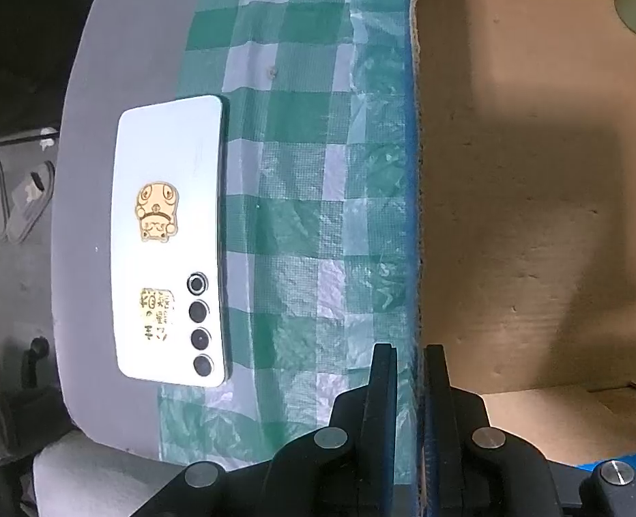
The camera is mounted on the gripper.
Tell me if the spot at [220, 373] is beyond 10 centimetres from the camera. Yes.
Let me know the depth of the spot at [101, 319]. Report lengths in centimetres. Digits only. 23.7
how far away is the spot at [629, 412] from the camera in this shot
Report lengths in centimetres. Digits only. 14.7
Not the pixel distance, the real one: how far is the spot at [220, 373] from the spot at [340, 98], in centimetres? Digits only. 15.9
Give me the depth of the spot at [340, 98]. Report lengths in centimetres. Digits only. 20.9
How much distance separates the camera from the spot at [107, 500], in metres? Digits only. 0.846
